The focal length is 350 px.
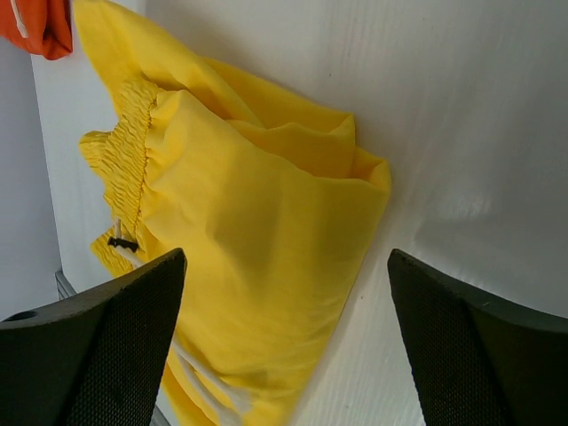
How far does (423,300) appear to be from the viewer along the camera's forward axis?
4.28 inches

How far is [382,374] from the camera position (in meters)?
0.192

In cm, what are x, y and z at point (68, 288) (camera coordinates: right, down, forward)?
(-46.2, 16.3, 73.7)

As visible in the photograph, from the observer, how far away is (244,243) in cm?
15.2

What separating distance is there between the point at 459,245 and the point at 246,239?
9.3 centimetres

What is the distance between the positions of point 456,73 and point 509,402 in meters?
0.119

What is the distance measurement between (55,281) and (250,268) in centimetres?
79.1

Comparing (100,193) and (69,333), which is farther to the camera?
(100,193)

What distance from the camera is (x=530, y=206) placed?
0.423 ft

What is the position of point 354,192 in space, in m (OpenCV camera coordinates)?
(0.027, -0.008, 0.133)

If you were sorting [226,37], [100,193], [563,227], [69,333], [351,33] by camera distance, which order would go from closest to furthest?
[69,333]
[563,227]
[351,33]
[226,37]
[100,193]

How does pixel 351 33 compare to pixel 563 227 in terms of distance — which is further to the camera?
pixel 351 33

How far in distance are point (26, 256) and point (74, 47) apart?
0.487 m

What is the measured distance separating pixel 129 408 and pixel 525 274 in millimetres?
148

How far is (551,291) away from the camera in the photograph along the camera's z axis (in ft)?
0.428

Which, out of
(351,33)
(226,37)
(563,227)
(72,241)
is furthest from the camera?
(72,241)

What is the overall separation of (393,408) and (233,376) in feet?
0.301

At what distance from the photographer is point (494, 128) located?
13.1 centimetres

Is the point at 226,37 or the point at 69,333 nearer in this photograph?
the point at 69,333

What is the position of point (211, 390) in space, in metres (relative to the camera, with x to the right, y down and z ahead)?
(-0.040, 0.098, 0.191)

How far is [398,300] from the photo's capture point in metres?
0.130

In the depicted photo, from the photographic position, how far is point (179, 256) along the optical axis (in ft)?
0.448

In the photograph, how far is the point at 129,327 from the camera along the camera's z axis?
9.5cm
